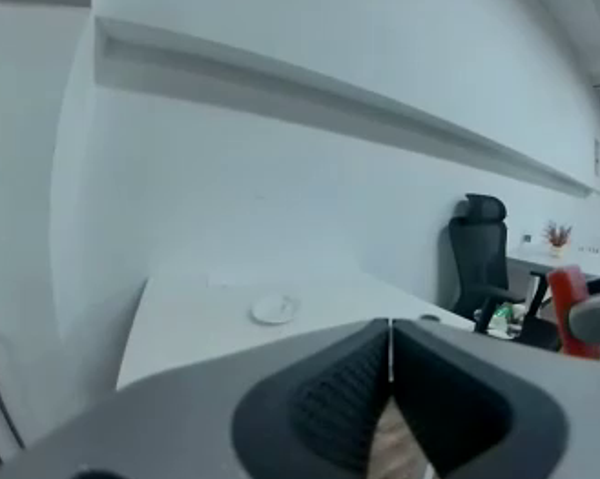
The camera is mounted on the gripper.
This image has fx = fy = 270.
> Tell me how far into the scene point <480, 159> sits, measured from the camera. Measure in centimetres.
It's 136.0 cm away.
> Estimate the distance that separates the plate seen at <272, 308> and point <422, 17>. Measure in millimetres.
1284 mm or so.
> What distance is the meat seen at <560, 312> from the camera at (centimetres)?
I'd estimate 12.3 cm.
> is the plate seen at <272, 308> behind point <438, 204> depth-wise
no
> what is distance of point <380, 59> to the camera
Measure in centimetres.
About 84.9 cm.
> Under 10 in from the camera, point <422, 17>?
no
